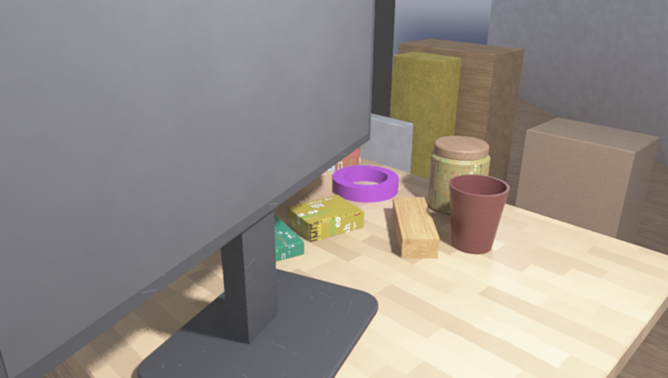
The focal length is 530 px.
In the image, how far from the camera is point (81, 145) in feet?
0.949

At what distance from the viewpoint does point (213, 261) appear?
0.685 metres

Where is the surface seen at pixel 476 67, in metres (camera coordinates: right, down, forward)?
(0.618, -0.529, 2.314)

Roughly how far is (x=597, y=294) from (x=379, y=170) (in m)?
0.417

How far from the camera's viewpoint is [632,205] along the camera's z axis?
1.765 meters

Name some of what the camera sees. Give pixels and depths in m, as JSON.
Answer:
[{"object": "jar", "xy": [453, 164], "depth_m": 0.783}, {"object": "cup", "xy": [476, 211], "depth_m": 0.676}, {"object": "block", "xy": [414, 228], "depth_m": 0.712}]

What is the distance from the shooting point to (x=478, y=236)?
69.3 cm

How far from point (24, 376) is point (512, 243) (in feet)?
2.013

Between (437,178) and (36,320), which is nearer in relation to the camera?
(36,320)

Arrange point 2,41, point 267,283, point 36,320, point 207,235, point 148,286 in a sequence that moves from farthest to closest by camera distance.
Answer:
point 267,283 > point 207,235 > point 148,286 > point 36,320 > point 2,41

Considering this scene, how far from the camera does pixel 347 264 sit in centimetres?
68.0

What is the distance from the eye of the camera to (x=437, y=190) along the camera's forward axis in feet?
2.671

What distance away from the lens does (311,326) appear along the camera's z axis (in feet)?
1.791

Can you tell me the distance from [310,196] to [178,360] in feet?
1.232

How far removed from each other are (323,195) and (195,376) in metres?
0.412

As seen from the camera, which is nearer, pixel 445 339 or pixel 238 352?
pixel 238 352

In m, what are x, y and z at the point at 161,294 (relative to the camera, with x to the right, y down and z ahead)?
(-0.199, 0.122, 0.614)

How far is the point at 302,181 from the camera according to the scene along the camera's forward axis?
543 millimetres
